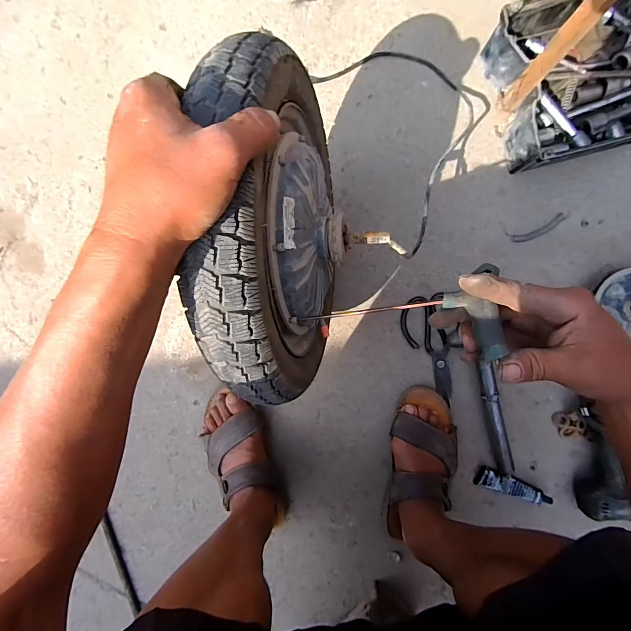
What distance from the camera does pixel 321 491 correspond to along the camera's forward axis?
0.573 metres

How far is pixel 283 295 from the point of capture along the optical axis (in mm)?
309

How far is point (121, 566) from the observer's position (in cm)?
57.1

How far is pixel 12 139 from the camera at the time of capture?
0.546 metres

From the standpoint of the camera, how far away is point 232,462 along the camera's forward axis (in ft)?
1.710

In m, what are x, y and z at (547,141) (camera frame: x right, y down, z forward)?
(0.355, -0.266, 0.510)

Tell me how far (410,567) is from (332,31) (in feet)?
2.962

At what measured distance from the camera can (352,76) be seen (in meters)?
0.535

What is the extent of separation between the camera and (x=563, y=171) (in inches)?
20.96

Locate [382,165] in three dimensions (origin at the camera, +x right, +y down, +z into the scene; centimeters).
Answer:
(11.2, -25.0, 55.3)

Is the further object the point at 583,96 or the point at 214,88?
the point at 583,96

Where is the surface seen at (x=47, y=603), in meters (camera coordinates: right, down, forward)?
(-0.161, 0.173, 0.199)

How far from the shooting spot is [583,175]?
0.529 metres

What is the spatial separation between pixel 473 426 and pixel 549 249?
317mm

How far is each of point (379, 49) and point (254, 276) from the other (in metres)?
0.528

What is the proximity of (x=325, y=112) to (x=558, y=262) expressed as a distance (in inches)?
17.70

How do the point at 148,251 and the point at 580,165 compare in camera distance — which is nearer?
the point at 148,251

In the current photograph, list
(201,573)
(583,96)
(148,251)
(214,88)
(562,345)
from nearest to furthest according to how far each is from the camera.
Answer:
(148,251) < (214,88) < (562,345) < (201,573) < (583,96)

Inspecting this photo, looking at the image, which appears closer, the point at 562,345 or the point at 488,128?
the point at 562,345

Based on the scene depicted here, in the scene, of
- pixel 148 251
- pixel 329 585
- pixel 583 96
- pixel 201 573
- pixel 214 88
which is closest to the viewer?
pixel 148 251

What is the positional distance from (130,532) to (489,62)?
3.155 ft

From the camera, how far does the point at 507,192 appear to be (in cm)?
53.8

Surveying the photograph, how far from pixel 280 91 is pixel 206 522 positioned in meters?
0.640
